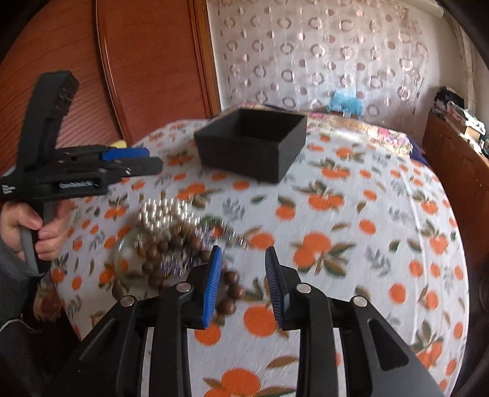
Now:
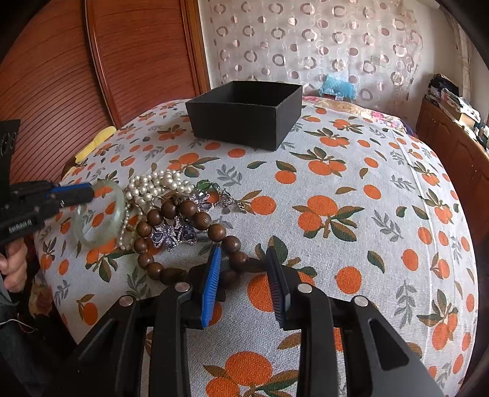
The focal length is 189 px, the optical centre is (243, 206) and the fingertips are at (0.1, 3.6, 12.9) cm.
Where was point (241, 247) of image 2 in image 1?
[239, 280]
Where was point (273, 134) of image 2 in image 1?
[276, 169]
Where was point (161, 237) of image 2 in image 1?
[169, 266]
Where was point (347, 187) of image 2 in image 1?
[343, 224]
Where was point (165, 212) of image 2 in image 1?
[174, 244]
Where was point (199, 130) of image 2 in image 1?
[206, 160]
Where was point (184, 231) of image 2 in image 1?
[190, 263]
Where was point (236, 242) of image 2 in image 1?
[235, 276]
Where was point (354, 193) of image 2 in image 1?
[349, 229]
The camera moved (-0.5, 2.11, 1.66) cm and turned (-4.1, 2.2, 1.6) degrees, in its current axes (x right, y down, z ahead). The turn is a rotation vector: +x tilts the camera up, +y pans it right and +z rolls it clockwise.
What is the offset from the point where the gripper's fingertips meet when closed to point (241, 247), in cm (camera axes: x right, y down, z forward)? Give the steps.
Same point in image 1: (239, 280)
Lens distortion: too large to triangulate
Estimated depth ≈ 13.8 cm
Right of the camera = (x - centre x) * depth / focal length = (241 - 243) * 13.8 / 189 = -0.1 cm
Down from the camera = (y - centre y) * depth / focal length = (247 - 206) * 13.8 / 189 = 3.0 cm
Offset = (right, down, depth) - fingertips = (-0.1, 3.0, 13.8) - (0.1, 3.6, 12.9) = (-0.2, -0.6, 0.9) cm
Would closing now pinch that exact spot? maybe
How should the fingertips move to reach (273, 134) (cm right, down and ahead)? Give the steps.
Same point in image 1: (276, 169)
Lens distortion: too large to triangulate
Estimated depth ≈ 19.7 cm
Right of the camera ≈ 3.4 cm
Down from the camera ≈ -8.0 cm
Offset = (right, down, depth) - fingertips = (3.4, -8.0, 19.7) - (0.1, 3.6, 12.9) = (3.3, -11.6, 6.8) cm
Would closing now pinch that exact spot? no
